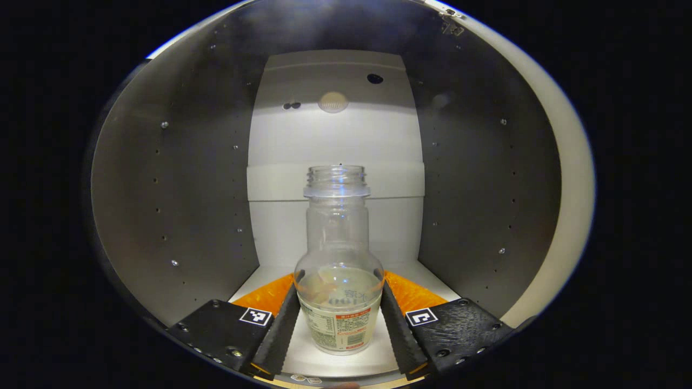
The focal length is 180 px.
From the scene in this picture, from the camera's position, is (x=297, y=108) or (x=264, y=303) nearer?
(x=264, y=303)

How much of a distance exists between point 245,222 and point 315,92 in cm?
33.6

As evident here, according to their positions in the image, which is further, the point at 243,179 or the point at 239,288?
the point at 243,179

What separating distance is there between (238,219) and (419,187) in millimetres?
347

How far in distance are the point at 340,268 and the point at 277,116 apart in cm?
34.4

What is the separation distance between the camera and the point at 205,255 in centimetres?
15.9

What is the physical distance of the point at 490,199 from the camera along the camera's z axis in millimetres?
148

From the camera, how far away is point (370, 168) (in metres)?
0.313

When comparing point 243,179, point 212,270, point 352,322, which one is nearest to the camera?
point 352,322

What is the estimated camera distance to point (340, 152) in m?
0.315

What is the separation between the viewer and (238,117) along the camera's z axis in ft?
0.784

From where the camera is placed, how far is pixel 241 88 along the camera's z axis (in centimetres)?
22.0

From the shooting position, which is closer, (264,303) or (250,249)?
(264,303)

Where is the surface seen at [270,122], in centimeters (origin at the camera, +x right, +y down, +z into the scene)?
(-15.3, -17.3, 30.4)

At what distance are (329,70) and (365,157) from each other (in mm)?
263

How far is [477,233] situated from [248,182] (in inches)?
15.46

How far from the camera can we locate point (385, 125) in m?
0.315

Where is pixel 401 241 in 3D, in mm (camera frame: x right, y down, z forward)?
(119, 106, 333)

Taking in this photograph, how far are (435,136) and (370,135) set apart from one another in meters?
0.126

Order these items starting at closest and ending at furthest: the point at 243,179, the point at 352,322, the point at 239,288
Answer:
the point at 352,322
the point at 239,288
the point at 243,179

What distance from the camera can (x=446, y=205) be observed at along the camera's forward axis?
0.246 metres

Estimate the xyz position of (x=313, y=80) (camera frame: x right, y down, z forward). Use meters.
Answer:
(-0.070, -0.298, 0.302)

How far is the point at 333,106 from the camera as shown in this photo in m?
0.309
